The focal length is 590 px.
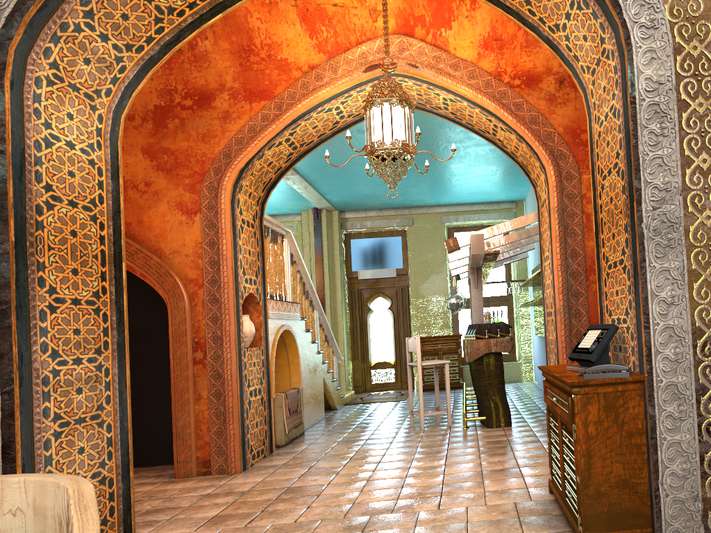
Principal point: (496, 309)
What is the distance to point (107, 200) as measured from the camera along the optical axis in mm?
4277

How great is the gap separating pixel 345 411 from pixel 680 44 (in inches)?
361

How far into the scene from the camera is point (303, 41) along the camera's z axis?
647 cm

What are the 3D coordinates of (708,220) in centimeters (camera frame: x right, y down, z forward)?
(126, -53, 356)

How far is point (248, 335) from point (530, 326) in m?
8.42

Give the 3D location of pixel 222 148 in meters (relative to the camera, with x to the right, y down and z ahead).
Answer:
(-3.08, -1.77, 6.54)

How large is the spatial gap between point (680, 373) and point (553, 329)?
143 inches

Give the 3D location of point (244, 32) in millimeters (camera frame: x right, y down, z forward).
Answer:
(-2785, -2985, 6380)

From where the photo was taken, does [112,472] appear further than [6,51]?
Yes

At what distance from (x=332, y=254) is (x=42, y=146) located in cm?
1039

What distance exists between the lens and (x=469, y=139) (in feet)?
31.2

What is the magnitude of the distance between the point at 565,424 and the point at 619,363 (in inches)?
22.5

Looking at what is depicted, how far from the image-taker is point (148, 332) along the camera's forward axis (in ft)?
23.7

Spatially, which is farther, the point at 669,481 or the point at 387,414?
the point at 387,414

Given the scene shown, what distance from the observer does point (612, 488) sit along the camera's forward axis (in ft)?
11.7

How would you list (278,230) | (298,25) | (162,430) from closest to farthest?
1. (298,25)
2. (162,430)
3. (278,230)

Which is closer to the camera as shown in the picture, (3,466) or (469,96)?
(3,466)

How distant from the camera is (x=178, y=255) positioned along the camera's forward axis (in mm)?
6488

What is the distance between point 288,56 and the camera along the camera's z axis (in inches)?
257

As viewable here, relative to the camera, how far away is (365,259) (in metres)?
14.5

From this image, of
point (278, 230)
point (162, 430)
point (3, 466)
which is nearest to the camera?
point (3, 466)

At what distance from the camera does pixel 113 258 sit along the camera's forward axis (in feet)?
14.1

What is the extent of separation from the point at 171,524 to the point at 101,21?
3.69m
